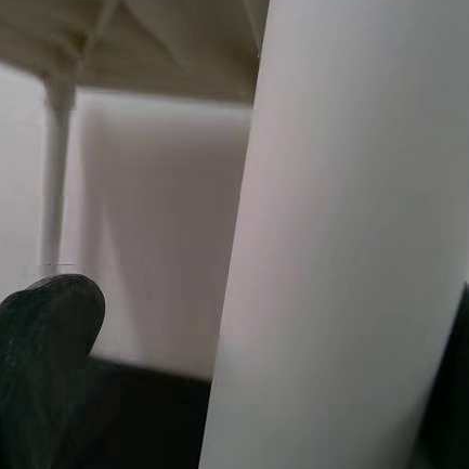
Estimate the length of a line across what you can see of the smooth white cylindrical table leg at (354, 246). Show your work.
Actual size ≈ 3.6 cm
Edge pixels: (236, 229), (466, 264)
Apparent size = sqrt((466 - 236)^2 + (264 - 229)^2) = 233 px
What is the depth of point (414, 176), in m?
0.060
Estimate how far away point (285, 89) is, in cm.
6.8
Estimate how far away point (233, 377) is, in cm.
8.0
